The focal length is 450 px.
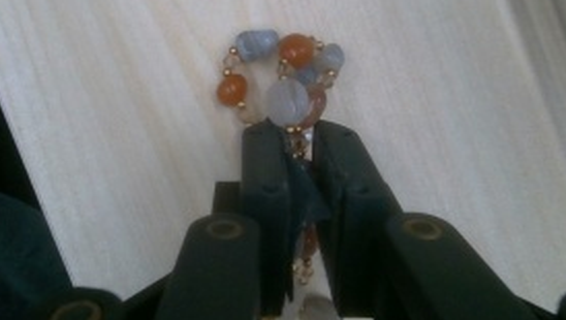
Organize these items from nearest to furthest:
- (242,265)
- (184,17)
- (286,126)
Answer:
(242,265)
(286,126)
(184,17)

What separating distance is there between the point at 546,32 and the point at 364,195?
8.9 cm

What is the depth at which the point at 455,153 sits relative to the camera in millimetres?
128

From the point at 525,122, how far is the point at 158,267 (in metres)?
0.109

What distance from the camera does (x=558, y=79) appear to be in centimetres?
12.9

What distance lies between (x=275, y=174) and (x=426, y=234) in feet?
0.088

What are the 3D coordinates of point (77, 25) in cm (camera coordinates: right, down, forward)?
(-5.5, -3.6, 11.4)

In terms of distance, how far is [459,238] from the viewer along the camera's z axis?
0.070 m

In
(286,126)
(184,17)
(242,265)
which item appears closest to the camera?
(242,265)

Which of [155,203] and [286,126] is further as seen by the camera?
[155,203]

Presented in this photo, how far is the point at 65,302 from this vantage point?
0.058 metres

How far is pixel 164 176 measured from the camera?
121mm

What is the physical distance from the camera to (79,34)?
0.376 ft

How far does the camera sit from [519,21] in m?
0.126

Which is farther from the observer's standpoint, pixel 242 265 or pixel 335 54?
pixel 335 54

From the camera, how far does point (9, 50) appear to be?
0.113m

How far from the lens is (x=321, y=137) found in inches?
3.65

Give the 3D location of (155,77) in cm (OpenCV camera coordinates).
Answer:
(-3.4, -2.2, 11.8)

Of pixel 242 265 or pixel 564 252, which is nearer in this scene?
pixel 242 265

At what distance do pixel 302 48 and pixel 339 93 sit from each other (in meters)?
0.023

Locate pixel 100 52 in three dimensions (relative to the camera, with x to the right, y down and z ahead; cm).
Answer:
(-4.9, -2.9, 11.6)

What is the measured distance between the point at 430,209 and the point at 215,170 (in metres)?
0.060

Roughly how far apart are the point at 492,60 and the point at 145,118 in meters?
0.097
